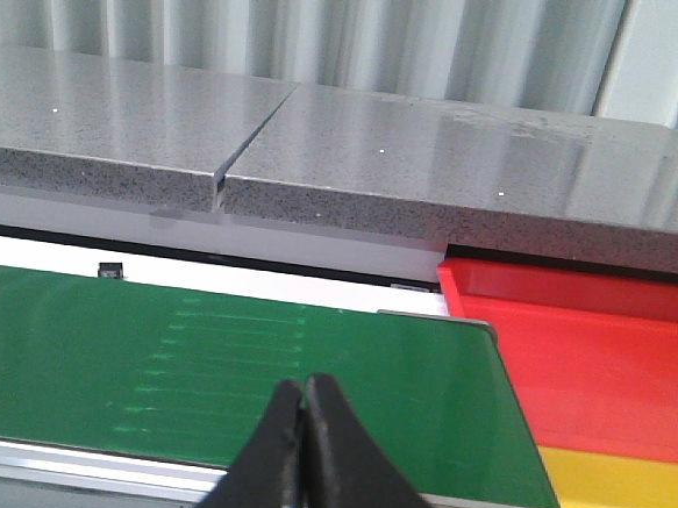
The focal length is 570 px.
### Does the right half of the photo contain less or more of the green conveyor belt near x=48, y=357 than the left half? Format: JSON
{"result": "less"}

### If a vertical line through the gripper splits the frame and I delete the piece lacking the green conveyor belt near x=48, y=357, is it the right or left piece that gets deleted? Format: JSON
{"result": "right"}

### If the yellow tray near x=620, y=500 swapped spots with whatever lies at the centre of the frame, would the centre item head left or right? Format: JSON
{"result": "right"}

